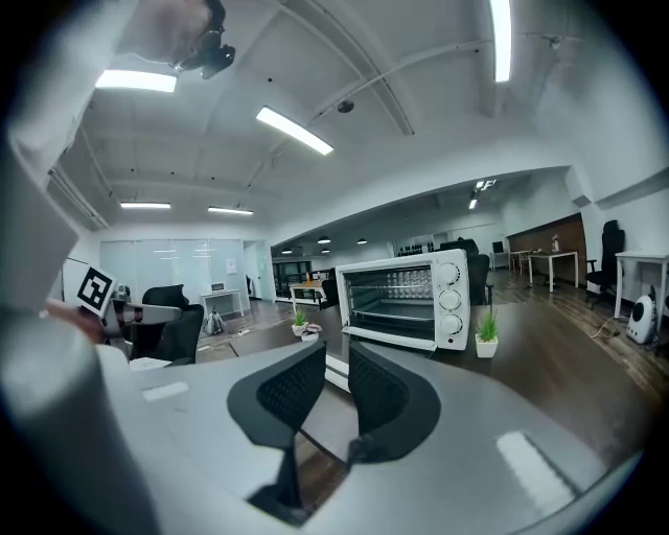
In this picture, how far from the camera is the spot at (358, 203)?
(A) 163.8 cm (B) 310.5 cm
(B)
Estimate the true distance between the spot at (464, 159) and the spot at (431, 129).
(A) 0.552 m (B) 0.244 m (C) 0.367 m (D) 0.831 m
(D)
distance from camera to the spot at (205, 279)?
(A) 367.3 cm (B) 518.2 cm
(A)
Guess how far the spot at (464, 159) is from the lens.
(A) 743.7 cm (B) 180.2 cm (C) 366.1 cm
(B)
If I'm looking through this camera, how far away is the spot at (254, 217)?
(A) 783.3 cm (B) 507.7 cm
(B)
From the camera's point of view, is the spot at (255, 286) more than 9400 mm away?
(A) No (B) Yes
(A)
